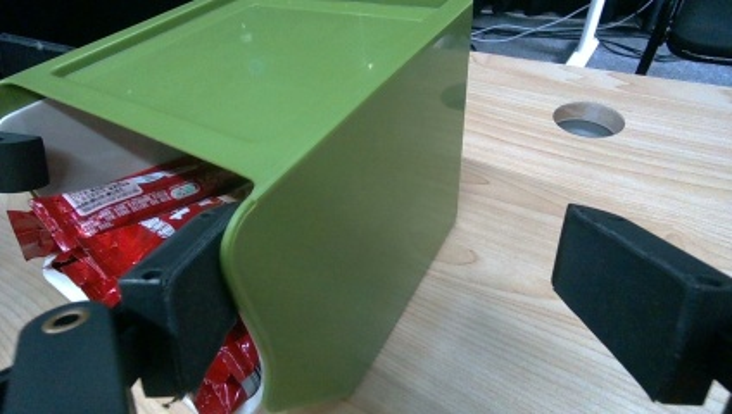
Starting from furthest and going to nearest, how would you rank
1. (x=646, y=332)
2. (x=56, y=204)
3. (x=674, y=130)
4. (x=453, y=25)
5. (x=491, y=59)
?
(x=491, y=59)
(x=674, y=130)
(x=56, y=204)
(x=453, y=25)
(x=646, y=332)

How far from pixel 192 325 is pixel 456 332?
5.85 inches

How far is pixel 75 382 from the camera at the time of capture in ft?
0.15

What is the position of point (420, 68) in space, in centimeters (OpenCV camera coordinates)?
(1.8, -4.5, 12.3)

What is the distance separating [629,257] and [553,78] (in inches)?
12.66

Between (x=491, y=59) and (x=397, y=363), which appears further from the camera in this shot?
(x=491, y=59)

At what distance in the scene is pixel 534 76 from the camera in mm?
346

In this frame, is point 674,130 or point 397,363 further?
point 674,130

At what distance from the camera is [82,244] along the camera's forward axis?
6.15 inches

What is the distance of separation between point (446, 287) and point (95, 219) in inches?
6.70

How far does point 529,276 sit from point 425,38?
14.0 cm

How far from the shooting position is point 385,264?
152 millimetres

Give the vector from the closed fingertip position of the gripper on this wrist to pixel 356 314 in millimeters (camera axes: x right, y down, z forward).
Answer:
(-12, 34, 29)

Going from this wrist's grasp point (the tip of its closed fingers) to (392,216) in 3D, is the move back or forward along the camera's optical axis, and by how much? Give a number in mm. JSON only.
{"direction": "forward", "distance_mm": 30}

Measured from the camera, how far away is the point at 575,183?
9.66 inches

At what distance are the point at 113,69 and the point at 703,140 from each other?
1.156ft

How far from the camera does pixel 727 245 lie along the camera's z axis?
0.20 m

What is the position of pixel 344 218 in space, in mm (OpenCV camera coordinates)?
(-6, 3, 111)

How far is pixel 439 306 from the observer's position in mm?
196

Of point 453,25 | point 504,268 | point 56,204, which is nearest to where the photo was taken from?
point 453,25

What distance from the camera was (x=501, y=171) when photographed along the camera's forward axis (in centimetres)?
26.2

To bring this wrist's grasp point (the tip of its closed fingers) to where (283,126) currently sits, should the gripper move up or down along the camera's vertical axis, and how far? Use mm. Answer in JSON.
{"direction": "up", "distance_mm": 27}

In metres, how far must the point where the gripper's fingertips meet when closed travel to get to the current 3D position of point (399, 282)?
0.07

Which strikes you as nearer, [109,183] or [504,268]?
[109,183]

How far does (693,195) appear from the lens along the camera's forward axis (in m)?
0.23

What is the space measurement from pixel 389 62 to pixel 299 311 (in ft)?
0.26

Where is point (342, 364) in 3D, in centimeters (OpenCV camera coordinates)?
(-0.9, 6.1, 14.5)
